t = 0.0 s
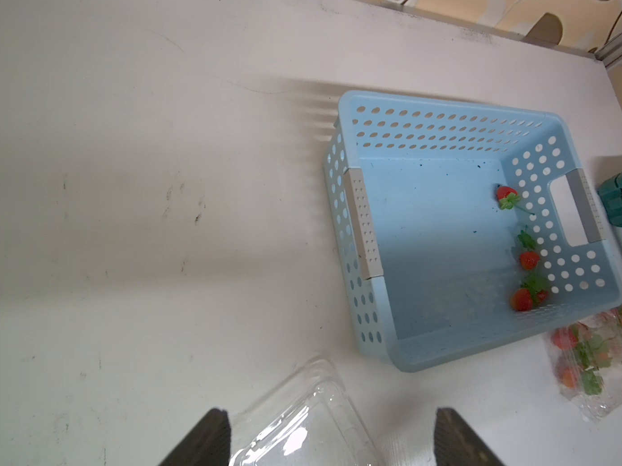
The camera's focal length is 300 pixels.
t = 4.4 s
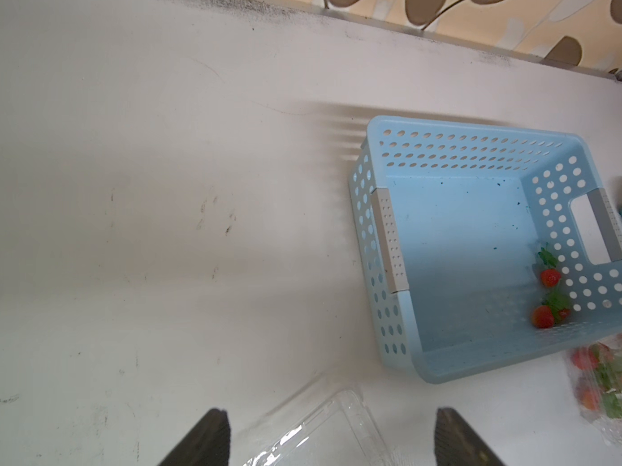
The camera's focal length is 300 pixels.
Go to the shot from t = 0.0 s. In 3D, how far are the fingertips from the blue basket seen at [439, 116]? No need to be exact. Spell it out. twenty-nine centimetres
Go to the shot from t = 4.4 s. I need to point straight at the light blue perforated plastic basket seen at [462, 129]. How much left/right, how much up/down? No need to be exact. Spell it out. right by thirteen centimetres, up by six centimetres
